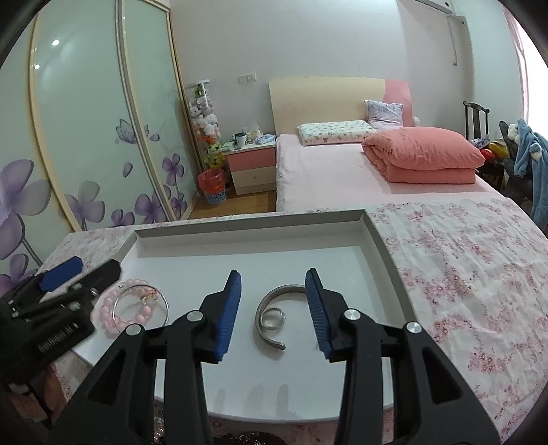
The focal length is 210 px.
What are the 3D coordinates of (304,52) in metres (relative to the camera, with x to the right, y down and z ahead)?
(0.289, -1.616, 1.511)

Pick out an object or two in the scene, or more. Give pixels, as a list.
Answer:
- small silver ring [272, 318]

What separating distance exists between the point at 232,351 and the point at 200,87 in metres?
2.08

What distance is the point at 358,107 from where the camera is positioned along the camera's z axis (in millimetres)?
1722

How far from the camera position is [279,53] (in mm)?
1532

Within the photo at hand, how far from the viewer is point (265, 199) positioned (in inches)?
74.01

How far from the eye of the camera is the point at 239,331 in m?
0.17

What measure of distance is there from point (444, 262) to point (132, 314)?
0.36 m

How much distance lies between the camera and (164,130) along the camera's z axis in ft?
4.89

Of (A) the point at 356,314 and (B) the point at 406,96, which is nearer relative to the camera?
(A) the point at 356,314

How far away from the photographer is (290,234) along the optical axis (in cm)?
25.2

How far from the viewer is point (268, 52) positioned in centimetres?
153.1

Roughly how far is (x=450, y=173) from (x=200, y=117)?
2.00 meters

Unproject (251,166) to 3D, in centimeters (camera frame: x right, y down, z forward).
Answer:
(-20.0, -50.4, 185.1)

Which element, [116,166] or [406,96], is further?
[406,96]

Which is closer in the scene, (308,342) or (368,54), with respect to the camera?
(308,342)

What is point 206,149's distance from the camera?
1953 mm

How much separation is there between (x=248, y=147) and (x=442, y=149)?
58.89 inches
